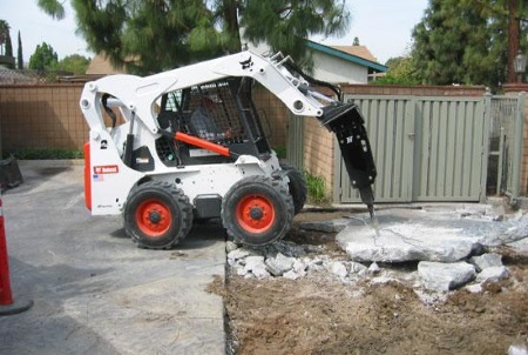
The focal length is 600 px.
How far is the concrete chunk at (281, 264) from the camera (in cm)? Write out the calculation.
Edge pixels: (264, 262), (294, 262)
Real size ≈ 30.1 cm
Size in pixels = 294 - 264 = 30 px
Depth = focal length * real size / size in pixels = 600 * 30.1 / 30 = 602.0 cm
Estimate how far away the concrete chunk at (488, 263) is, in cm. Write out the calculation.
Edge pixels: (470, 262), (501, 255)
Real size ≈ 31.0 cm
Size in pixels = sqrt((501 - 470)^2 + (262 - 255)^2) = 32 px
Depth = focal length * real size / size in pixels = 600 * 31.0 / 32 = 581.2 cm
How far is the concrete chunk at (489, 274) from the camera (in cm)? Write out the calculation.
Edge pixels: (476, 275), (508, 273)
Real size ≈ 29.9 cm
Size in pixels = sqrt((508 - 476)^2 + (275 - 273)^2) = 32 px
Depth = focal length * real size / size in pixels = 600 * 29.9 / 32 = 560.6 cm
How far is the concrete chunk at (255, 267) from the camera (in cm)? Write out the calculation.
Edge pixels: (245, 258), (270, 276)
Real size ≈ 30.6 cm
Size in pixels = sqrt((270 - 245)^2 + (276 - 258)^2) = 31 px
Depth = focal length * real size / size in pixels = 600 * 30.6 / 31 = 592.3 cm
